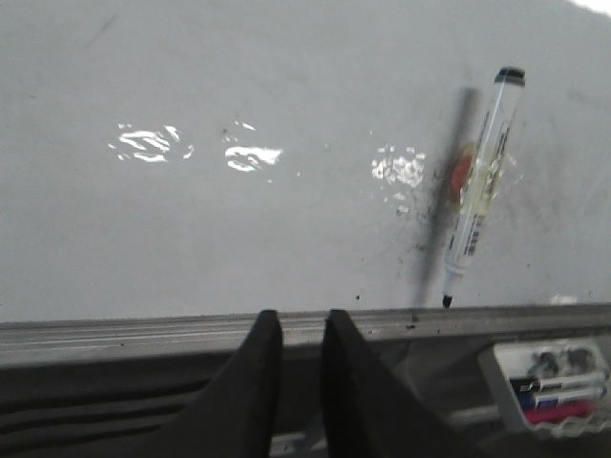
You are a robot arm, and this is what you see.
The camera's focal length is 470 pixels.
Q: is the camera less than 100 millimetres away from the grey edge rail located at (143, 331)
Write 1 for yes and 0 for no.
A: 0
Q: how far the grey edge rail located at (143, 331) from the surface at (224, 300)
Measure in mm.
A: Approximately 39 millimetres.
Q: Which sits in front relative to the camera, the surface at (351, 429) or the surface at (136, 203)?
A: The surface at (351, 429).
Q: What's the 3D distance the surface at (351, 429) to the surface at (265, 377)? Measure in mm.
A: Approximately 17 millimetres.
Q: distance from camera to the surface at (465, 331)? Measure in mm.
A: Approximately 299 millimetres.
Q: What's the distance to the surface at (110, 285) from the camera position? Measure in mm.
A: Approximately 210 millimetres.
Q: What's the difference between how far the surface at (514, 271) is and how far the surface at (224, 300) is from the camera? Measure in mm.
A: Approximately 81 millimetres.
